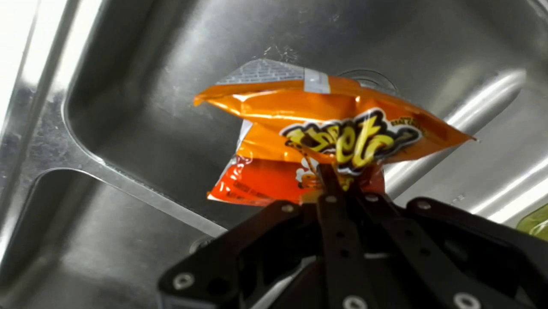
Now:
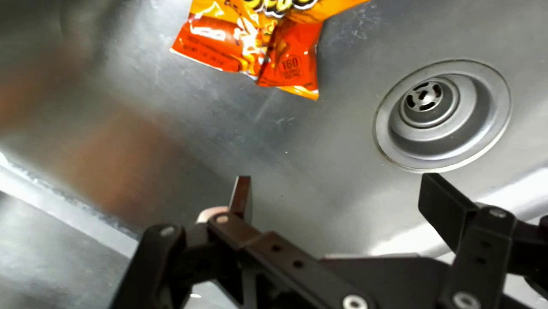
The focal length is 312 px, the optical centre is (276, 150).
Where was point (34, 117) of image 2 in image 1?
[113, 141]
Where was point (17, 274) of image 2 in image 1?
[93, 273]
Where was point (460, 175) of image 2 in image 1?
hidden
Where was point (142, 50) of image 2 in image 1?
[164, 97]
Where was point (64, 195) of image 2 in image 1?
[134, 178]
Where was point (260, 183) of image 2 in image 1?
hidden
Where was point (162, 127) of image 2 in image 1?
[181, 142]
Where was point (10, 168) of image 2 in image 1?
[106, 166]
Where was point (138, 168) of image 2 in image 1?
[170, 165]
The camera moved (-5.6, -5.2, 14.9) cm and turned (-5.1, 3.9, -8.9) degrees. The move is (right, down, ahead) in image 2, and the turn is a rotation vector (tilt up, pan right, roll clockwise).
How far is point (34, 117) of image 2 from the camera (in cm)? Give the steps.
Same point in image 1: (113, 141)
Lens distortion: small
Corrected for the turn = (113, 141) rotated by (5.1, -3.9, 8.9) degrees = (89, 84)
Parallax in x = 89 - 34 = 55 px
Pixels from centre = 89 - 276 = -187 px
Depth = (focal length * move right - pixels from centre * move ahead) / parallax = (312 * (-5.6) - (-187) * 14.9) / 55 = (-1747.2 - (-2786.3)) / 55 = 1039.1 / 55 = 18.9 cm
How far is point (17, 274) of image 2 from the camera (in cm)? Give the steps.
Same point in image 1: (93, 273)
Lens distortion: small
Corrected for the turn = (93, 273) rotated by (5.1, -3.9, 8.9) degrees = (53, 215)
Parallax in y = 215 - 274 = -59 px
Pixels from centre = 215 - 150 = 65 px
Depth = (focal length * move down - pixels from centre * move ahead) / parallax = (312 * (-5.2) - 65 * 14.9) / (-59) = (-1622.4 - 968.5) / (-59) = -2590.9 / (-59) = 43.9 cm
